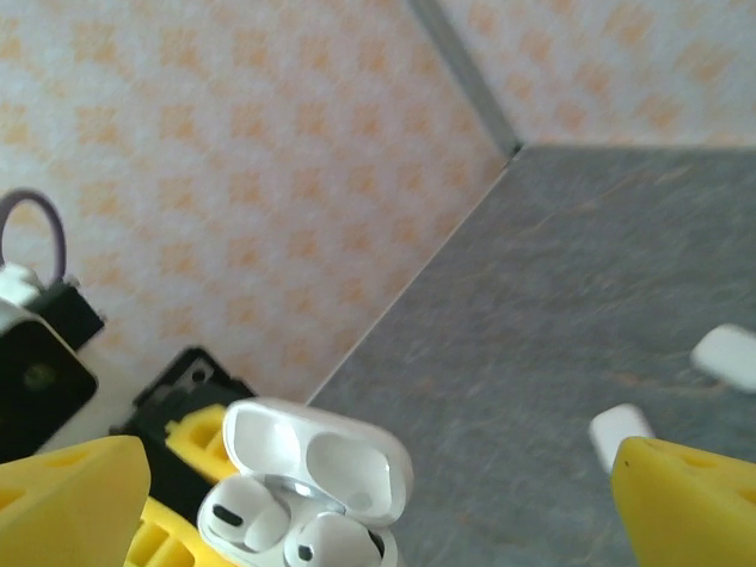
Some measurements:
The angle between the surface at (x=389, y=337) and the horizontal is 0 deg.
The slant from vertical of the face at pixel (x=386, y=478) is 50 deg.
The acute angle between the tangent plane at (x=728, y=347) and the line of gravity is 84 deg.
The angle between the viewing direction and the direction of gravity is 59 deg.
